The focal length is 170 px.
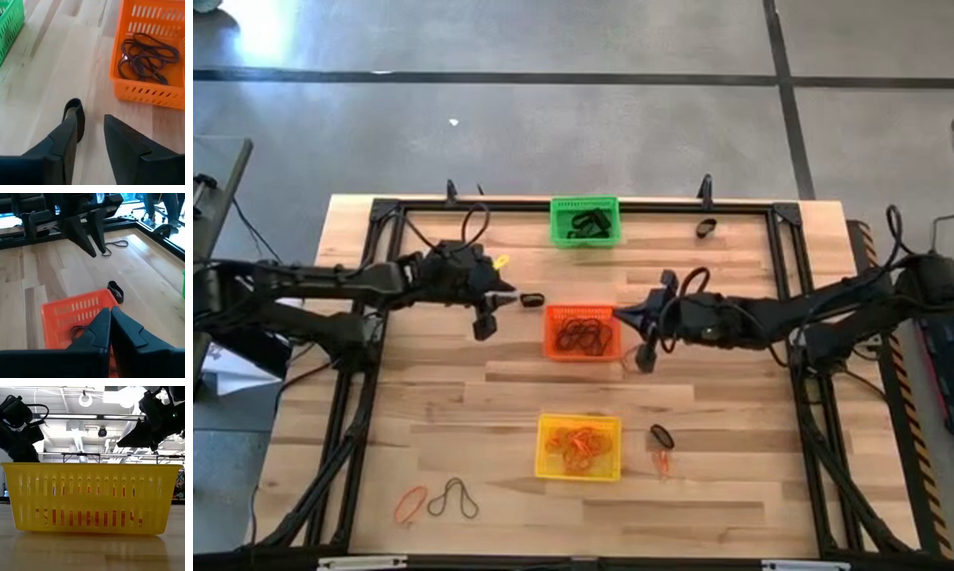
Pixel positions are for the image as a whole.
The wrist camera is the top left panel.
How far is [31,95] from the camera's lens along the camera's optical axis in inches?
8.52

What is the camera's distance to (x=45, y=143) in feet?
0.213

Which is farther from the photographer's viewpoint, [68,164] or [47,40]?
[47,40]

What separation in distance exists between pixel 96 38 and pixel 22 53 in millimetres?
123

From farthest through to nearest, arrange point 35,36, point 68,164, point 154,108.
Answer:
point 35,36 > point 154,108 > point 68,164

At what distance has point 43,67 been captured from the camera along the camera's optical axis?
0.241m

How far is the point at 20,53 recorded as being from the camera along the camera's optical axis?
0.254m

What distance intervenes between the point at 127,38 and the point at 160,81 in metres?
0.084

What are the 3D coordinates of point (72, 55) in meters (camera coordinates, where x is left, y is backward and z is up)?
(0.032, -0.255, 0.057)

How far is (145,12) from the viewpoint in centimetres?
25.0

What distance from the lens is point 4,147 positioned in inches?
7.11

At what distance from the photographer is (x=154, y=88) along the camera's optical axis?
16.6 centimetres

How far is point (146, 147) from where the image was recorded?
0.214ft

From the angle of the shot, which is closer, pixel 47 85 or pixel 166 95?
pixel 166 95

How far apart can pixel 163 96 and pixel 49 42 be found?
7.47 inches

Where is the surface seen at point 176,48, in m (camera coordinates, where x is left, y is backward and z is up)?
(-0.126, -0.262, 0.067)

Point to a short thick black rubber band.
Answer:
(75, 109)

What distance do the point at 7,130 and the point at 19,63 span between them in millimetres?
105
